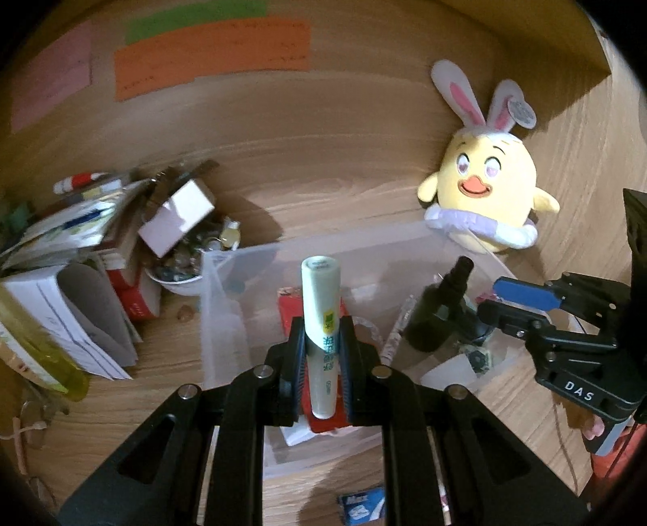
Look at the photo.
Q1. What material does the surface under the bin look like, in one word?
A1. Wood

Q2. Is the separation between pixel (238, 219) and the camera under 39 centimetres?
A2. Yes

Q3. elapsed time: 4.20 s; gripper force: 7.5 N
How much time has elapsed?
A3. 4.20 s

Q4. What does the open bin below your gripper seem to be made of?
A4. It seems to be made of clear plastic.

Q5. Is the pale green tube @ (322, 324) nearer to the camera than the red packet @ (288, 300), or the other way round?
A5. The pale green tube

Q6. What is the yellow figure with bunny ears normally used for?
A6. Cuddling, play or decoration

